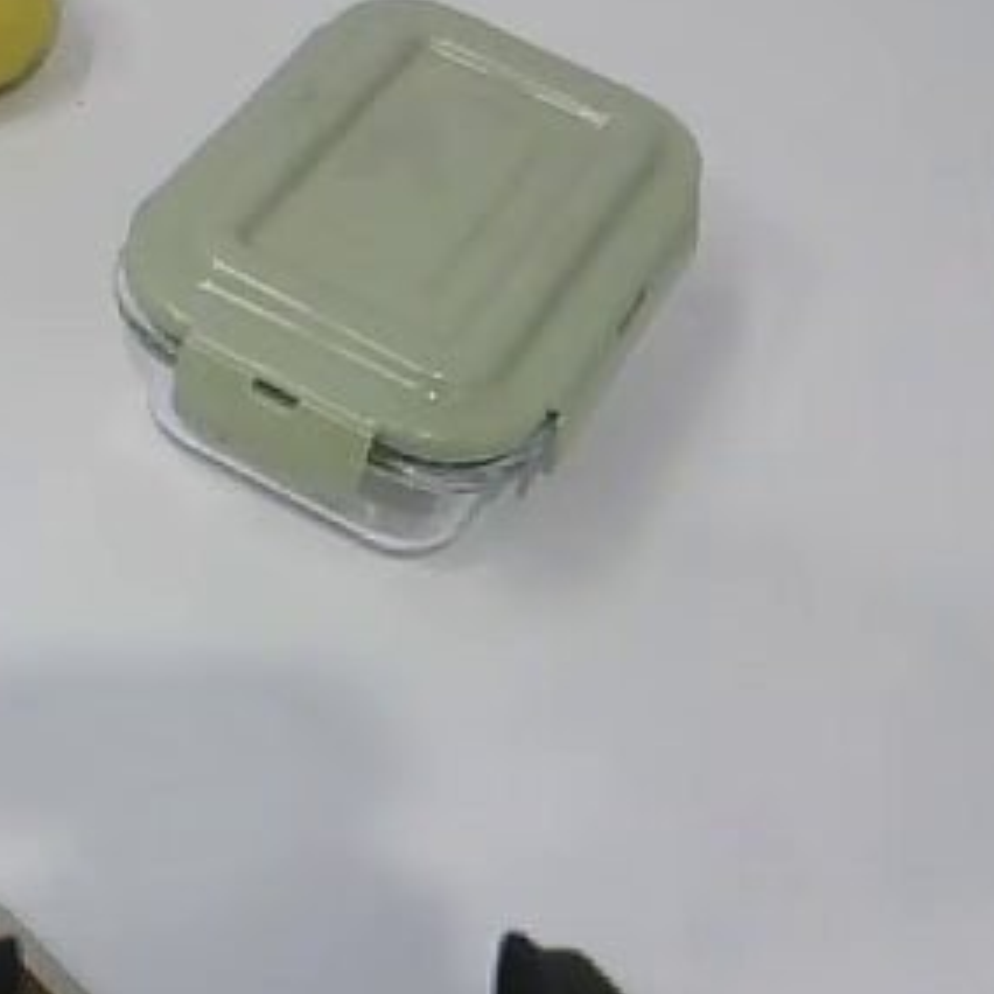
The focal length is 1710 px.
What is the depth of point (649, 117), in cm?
42.1
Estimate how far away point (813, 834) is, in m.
0.386
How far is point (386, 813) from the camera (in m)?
0.373
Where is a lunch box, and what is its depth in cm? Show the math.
Pixel: (411, 257)
Opposite edges: (200, 143), (605, 386)
Size in pixels = sqrt((605 - 200)^2 + (386 - 143)^2) = 472 px
True size: about 10.9 cm
Depth = focal length * true size / size in pixels = 1710 * 10.9 / 472 = 39.5 cm
